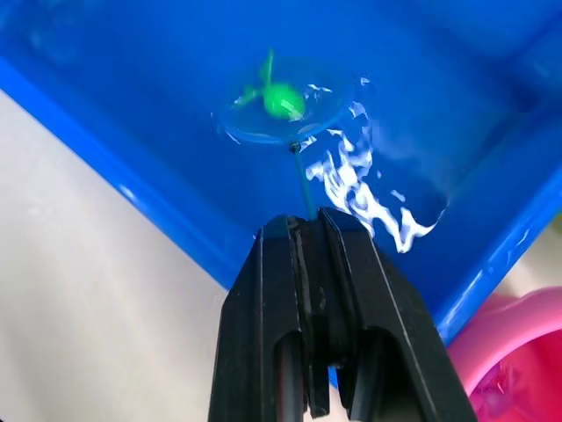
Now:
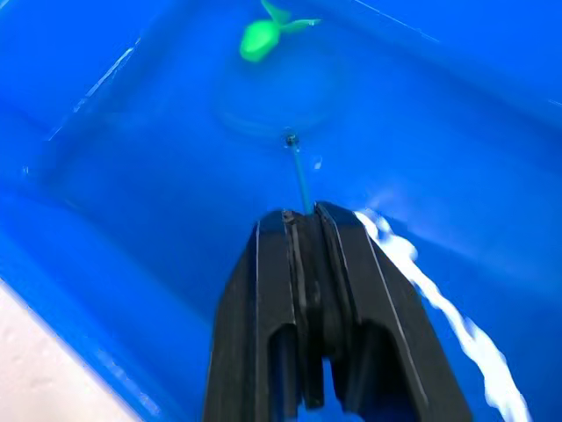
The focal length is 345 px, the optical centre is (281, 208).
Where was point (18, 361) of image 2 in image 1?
[9, 194]
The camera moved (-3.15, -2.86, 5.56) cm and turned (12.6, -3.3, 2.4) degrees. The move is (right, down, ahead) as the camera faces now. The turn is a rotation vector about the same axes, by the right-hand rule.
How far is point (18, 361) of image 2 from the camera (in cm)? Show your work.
Same point in image 1: (9, 194)
Lens distortion: small
Corrected for the turn = (9, 194) rotated by (-12.6, 3.3, -2.4) degrees = (36, 280)
Disparity in y = 280 - 361 = -81 px
Pixels from centre = 280 - 208 = 72 px
Depth = (focal length * move down - pixels from centre * move ahead) / disparity = (345 * (-2.86) - 72 * 5.56) / (-81) = (-986.7 - 400.32) / (-81) = -1387.02 / (-81) = 17.1 cm
